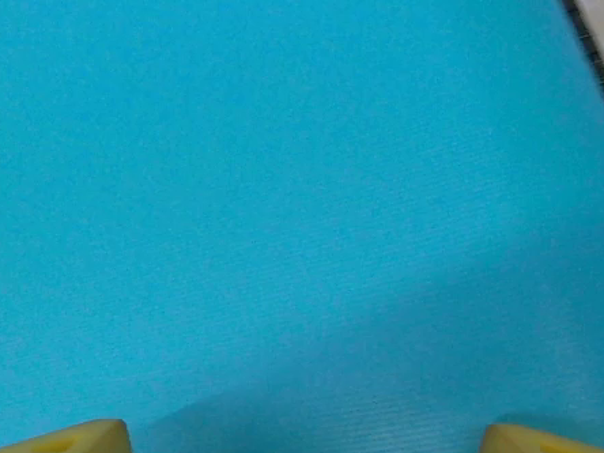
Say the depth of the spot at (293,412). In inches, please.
That's 3.8 inches.
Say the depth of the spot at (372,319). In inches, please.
That's 3.9 inches.
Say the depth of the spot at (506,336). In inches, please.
That's 3.5 inches.
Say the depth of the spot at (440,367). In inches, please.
That's 3.6 inches.
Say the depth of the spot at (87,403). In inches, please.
That's 4.7 inches.
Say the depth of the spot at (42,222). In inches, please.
That's 5.6 inches.
